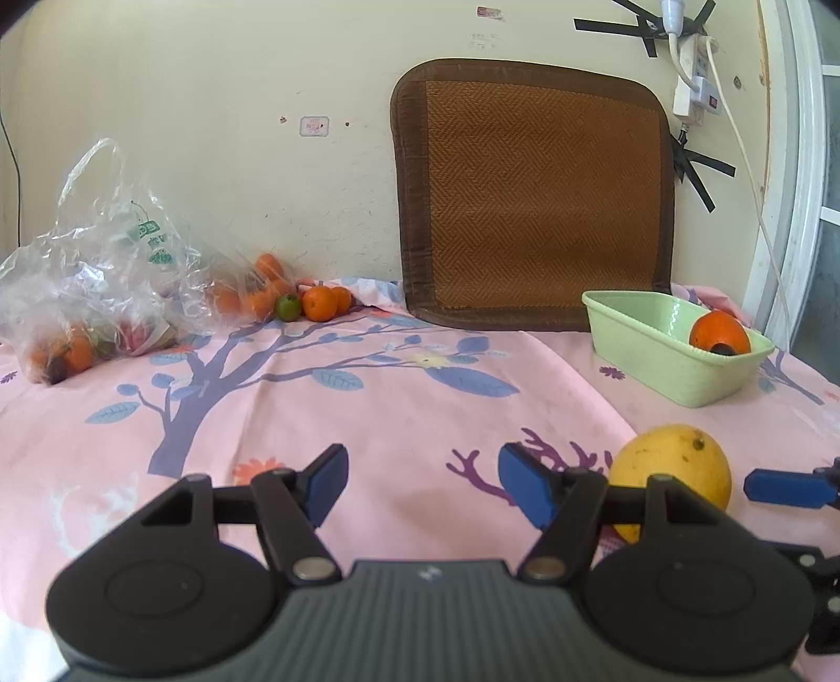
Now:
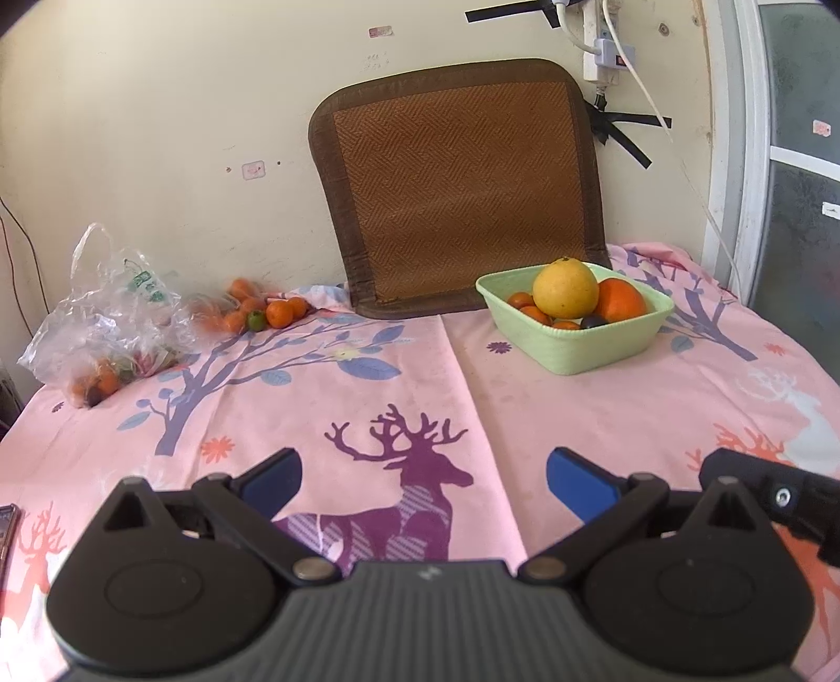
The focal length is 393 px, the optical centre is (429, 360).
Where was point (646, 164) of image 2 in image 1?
[710, 208]
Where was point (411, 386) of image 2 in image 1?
[541, 409]
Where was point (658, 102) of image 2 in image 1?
[726, 151]
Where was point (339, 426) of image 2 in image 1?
[465, 455]
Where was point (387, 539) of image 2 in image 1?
hidden
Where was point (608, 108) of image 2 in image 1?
[687, 146]
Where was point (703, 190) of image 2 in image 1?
[751, 242]
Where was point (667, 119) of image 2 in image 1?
[732, 168]
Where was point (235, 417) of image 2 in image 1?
[286, 429]
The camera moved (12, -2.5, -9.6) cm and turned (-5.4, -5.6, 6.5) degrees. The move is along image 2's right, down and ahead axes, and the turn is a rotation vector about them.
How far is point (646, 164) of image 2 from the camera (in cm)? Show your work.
Match in image 1: (710, 208)
Lens distortion: too large to triangulate
Depth: about 50.3 cm
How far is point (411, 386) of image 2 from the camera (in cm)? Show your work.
Match in image 1: (541, 409)
Lens distortion: small
Corrected for the turn = (541, 409) rotated by (5.4, 5.6, -6.5) degrees = (586, 357)
Parallax in x = 586 - 411 = 175 px
Pixels from centre = 586 - 429 = 157 px
Depth = (focal length * move right - pixels from centre * move ahead) / parallax = (393 * 12 - 157 * (-9.6)) / 175 = (4716 - (-1507.2)) / 175 = 6223.2 / 175 = 35.6 cm
